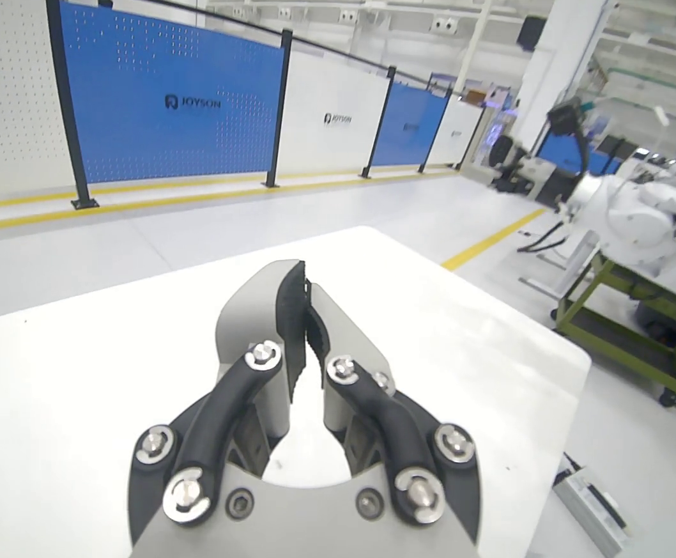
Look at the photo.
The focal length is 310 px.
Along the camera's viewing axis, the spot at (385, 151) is 375cm out.
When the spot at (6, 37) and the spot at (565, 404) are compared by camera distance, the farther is the spot at (6, 37).
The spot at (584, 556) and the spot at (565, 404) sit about 87cm from each other.
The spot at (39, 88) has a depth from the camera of 133cm.
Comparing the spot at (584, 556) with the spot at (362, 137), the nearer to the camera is the spot at (584, 556).
